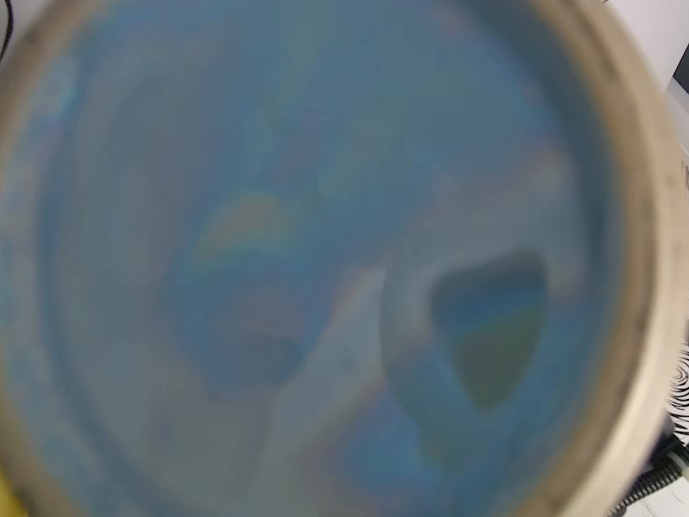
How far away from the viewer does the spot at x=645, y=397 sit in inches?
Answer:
1.5 inches
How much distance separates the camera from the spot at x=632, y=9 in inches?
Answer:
20.3 inches
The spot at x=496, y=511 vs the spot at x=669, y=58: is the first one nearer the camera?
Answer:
yes
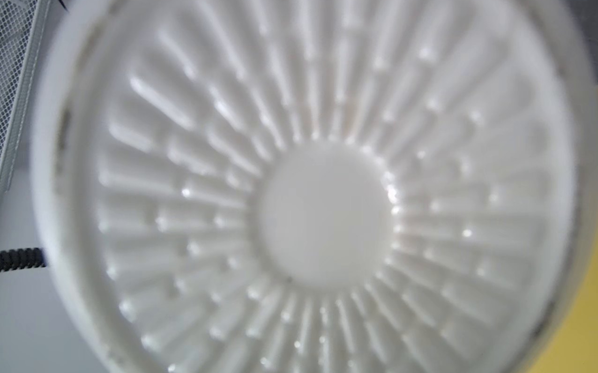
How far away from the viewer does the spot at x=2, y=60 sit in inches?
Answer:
17.0 inches
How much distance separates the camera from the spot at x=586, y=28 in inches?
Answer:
9.8 inches
